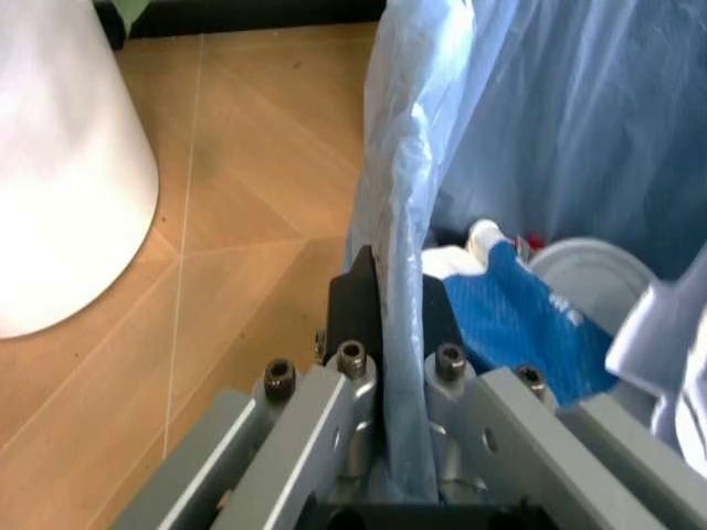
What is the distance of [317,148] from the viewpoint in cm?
66.4

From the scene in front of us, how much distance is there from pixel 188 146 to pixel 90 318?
0.905 feet

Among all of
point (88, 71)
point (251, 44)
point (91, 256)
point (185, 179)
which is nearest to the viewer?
point (88, 71)

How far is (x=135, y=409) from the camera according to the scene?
1.529 feet

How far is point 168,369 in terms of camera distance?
49.0 centimetres

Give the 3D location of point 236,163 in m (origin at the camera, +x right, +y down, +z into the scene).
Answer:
(-0.205, -0.137, 0.643)

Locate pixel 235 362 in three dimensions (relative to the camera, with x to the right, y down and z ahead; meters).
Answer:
(-0.160, 0.102, 0.497)

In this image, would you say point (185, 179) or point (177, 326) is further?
point (185, 179)

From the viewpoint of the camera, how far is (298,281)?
55.2 centimetres

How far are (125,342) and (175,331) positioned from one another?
0.223ft

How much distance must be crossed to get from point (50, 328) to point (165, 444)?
0.729 ft

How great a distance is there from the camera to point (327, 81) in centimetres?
73.8

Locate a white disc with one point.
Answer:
(586, 265)

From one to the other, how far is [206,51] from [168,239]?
14.40 inches

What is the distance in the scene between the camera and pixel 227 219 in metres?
0.595

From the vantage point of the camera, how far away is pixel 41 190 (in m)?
0.391

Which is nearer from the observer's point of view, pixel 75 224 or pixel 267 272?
pixel 75 224

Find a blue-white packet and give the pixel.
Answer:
(515, 320)

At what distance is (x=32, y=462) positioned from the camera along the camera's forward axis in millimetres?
434
